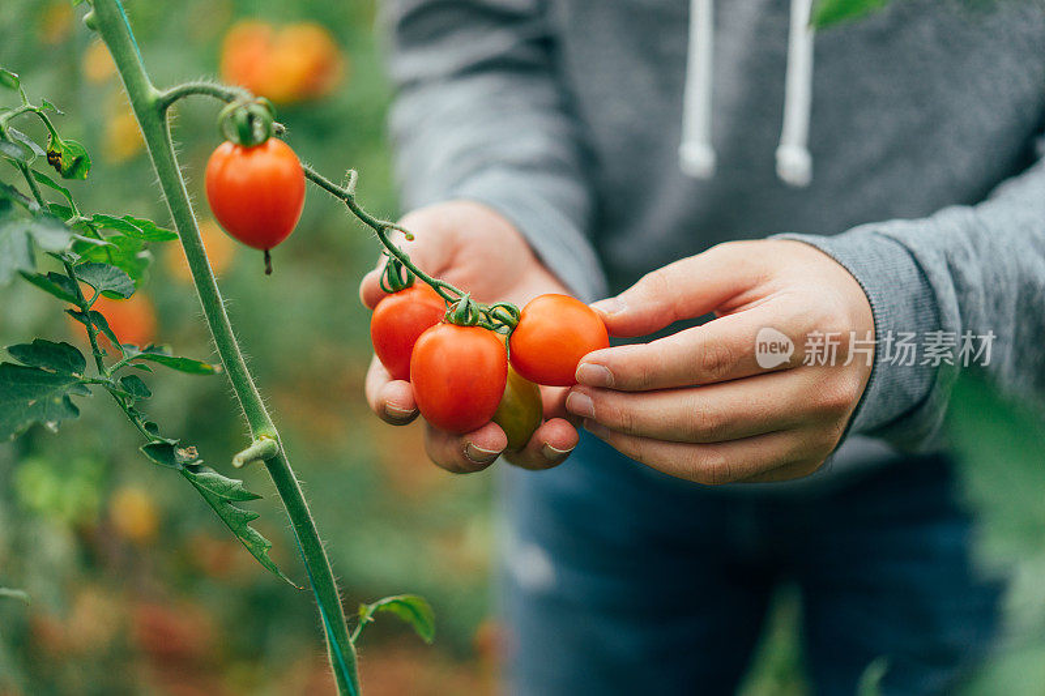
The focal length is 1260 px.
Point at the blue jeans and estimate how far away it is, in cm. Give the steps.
Location: (723, 569)
Opposite edges: (507, 577), (997, 585)
Span in pixels = sqrt((997 - 507)^2 + (585 - 577)^2) = 490 px
Actual span ≈ 38.7 cm
Distance from the camera = focal length * actual span / span in pixels = 1260 * 38.7 / 490 = 99.5 cm
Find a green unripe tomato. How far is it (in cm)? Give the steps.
Location: (519, 410)
Opposite edges: (517, 451), (520, 375)
Span in pixels = sqrt((520 - 517)^2 + (451 - 375)^2) = 76 px
Actual span ≈ 3.7 cm
Distance from the camera = focal length * actual span / span in pixels = 1260 * 3.7 / 76 = 61.3 cm
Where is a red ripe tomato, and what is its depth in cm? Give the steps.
Location: (256, 191)
Opposite edges: (239, 145), (276, 244)
Span in pixels = sqrt((276 - 239)^2 + (244 - 145)^2) = 106 px
Actual span ≈ 4.3 cm
Distance from the camera = focal length * actual span / span in pixels = 1260 * 4.3 / 106 = 51.1 cm
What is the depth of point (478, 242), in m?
0.72
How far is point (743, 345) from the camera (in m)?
0.57
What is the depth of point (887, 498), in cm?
90.3
